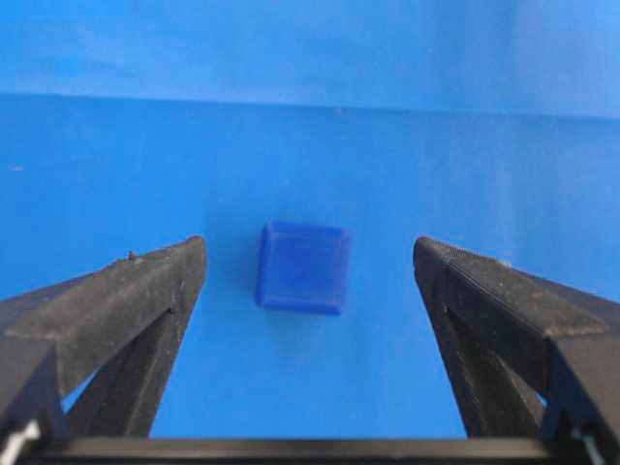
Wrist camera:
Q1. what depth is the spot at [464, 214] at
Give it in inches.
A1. About 12.2 in.

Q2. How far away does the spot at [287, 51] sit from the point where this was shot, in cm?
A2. Somewhere near 31.1 cm.

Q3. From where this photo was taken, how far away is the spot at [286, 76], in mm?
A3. About 310 mm.

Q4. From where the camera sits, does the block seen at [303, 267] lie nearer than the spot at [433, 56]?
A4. yes

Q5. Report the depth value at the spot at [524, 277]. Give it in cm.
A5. Looks like 12.3 cm.

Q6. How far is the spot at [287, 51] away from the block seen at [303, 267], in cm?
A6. My estimate is 11.6 cm.

